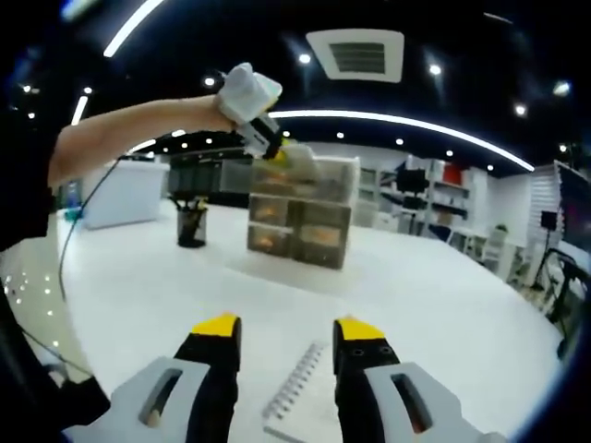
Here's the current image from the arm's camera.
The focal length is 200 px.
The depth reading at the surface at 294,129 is 5.1 meters.
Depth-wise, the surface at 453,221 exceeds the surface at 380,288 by 3.5 meters.
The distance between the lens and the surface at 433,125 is 2.6 meters.
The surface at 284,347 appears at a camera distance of 0.2 meters.
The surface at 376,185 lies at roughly 4.7 meters from the camera.
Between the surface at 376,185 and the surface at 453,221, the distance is 2.4 meters.
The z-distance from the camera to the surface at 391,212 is 4.6 meters.
